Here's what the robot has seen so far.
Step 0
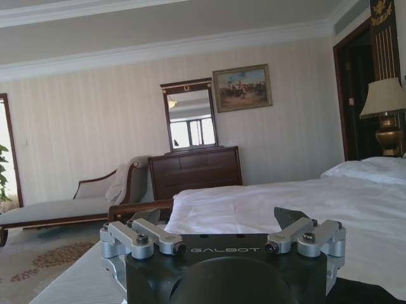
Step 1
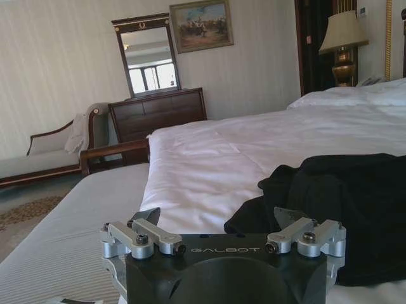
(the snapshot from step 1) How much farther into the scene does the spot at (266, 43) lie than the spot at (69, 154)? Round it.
Roughly 0.7 m farther from the camera.
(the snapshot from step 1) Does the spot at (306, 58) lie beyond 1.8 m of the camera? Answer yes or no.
Yes.
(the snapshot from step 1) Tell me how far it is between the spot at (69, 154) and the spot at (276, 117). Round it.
~2.5 m
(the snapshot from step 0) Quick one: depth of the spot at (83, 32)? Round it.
Looks like 3.0 m.
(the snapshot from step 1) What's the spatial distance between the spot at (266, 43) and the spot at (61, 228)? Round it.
Roughly 3.6 m.
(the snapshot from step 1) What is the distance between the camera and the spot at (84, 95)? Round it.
I'd say 3.4 m.
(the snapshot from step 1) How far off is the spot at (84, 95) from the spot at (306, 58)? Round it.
It's about 3.2 m.
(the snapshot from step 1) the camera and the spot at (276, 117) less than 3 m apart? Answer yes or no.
Yes.
